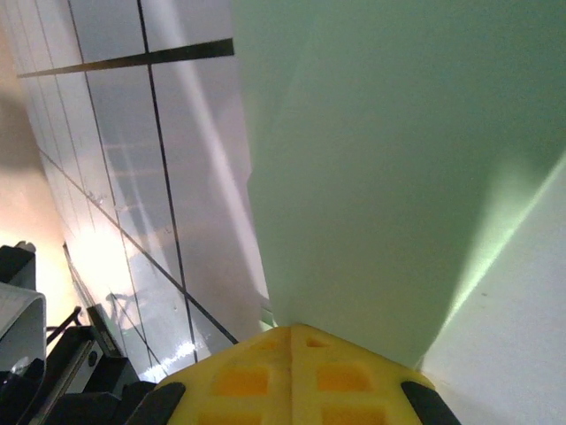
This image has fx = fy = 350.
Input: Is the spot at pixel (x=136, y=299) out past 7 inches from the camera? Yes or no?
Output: Yes.
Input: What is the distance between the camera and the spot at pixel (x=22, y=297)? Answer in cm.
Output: About 7.9 centimeters.
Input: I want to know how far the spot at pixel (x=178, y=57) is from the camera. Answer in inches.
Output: About 4.2 inches.
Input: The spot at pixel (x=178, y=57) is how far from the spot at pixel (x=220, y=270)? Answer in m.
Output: About 0.072 meters.
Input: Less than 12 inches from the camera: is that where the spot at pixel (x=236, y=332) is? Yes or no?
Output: Yes.
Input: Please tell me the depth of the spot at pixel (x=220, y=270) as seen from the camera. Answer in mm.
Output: About 125 millimeters.
